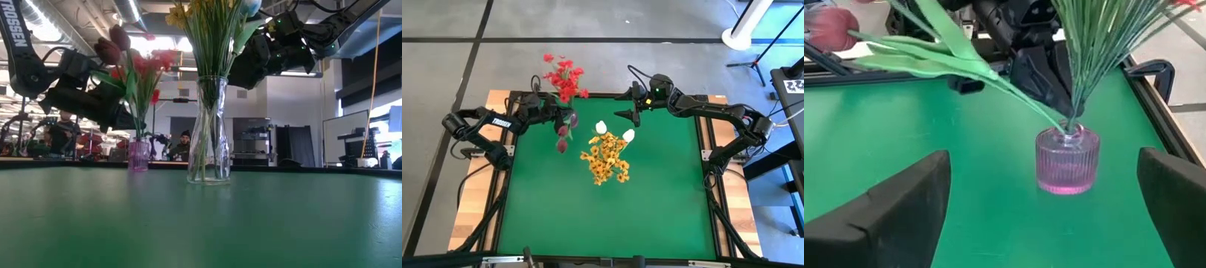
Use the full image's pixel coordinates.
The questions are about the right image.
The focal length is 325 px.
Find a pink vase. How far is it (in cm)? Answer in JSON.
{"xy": [1068, 159], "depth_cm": 34.2}
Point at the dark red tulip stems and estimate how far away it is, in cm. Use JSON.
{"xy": [906, 52], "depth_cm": 28.8}
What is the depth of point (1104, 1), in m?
0.238
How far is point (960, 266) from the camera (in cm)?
31.5
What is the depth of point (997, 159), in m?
0.428
